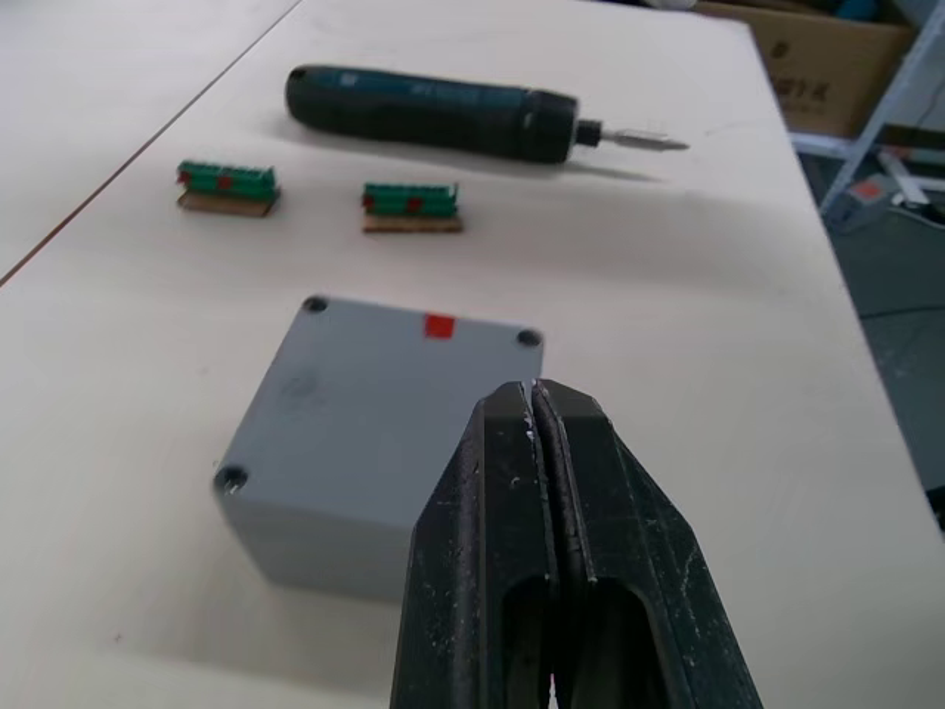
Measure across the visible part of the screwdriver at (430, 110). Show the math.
Physical size: about 24.8 cm
Opposite edges: (285, 90), (687, 147)
Apparent size = sqrt((687 - 285)^2 + (147 - 90)^2) = 406 px
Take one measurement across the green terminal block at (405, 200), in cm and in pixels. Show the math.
Physical size: about 4.5 cm
Opposite edges: (362, 200), (455, 201)
Apparent size = sqrt((455 - 362)^2 + (201 - 200)^2) = 93 px
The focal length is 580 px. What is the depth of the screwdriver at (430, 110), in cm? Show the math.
Depth = focal length * physical size / apparent size = 580 * 24.8 / 406 = 35.4 cm
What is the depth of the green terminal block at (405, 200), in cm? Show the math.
Depth = focal length * physical size / apparent size = 580 * 4.5 / 93 = 28.1 cm
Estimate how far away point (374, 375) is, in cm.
15.8
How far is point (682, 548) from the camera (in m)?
0.062
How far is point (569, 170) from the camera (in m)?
0.342
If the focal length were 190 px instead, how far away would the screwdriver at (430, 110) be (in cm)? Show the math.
Depth = focal length * physical size / apparent size = 190 * 24.8 / 406 = 11.6 cm
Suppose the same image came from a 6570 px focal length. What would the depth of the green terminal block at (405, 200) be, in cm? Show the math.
Depth = focal length * physical size / apparent size = 6570 * 4.5 / 93 = 317.9 cm
